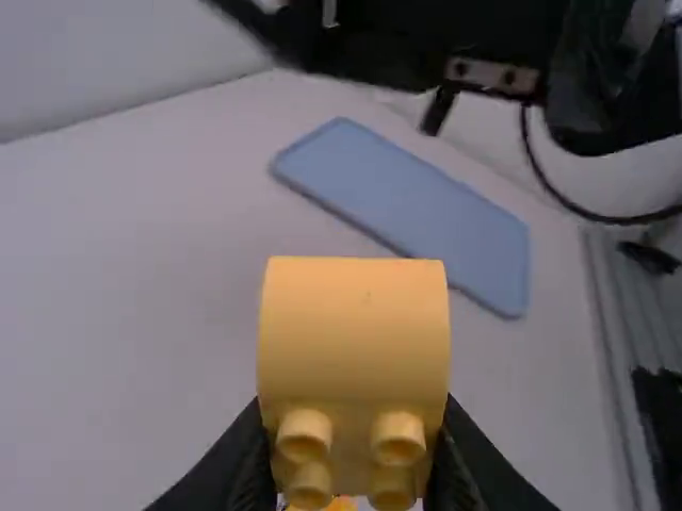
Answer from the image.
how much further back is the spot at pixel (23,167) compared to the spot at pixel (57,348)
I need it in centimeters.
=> Approximately 10.3 cm
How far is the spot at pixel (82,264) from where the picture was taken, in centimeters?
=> Approximately 33.8 cm
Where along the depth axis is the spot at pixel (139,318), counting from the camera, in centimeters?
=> Approximately 32.4 cm
